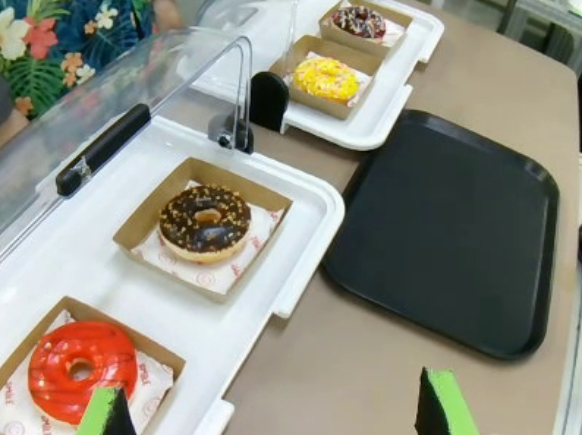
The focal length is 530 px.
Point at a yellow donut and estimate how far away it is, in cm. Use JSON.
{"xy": [327, 78], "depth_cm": 72.2}
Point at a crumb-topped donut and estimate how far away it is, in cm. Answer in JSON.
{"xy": [207, 220], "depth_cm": 53.5}
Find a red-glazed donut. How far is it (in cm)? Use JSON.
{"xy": [96, 349], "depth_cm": 42.0}
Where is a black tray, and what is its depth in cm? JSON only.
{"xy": [444, 239], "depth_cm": 58.7}
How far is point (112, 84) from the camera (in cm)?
42.1
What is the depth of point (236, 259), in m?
0.526
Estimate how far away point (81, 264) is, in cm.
51.6
